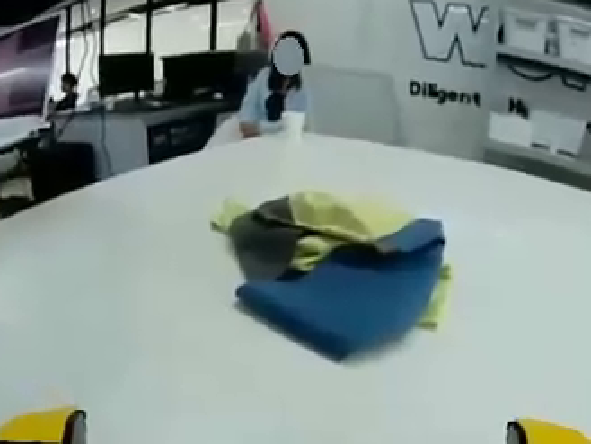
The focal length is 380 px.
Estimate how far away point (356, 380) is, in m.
0.265
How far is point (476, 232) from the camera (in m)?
0.520
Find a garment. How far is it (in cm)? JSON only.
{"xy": [345, 274], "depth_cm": 35.5}
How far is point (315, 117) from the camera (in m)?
1.315
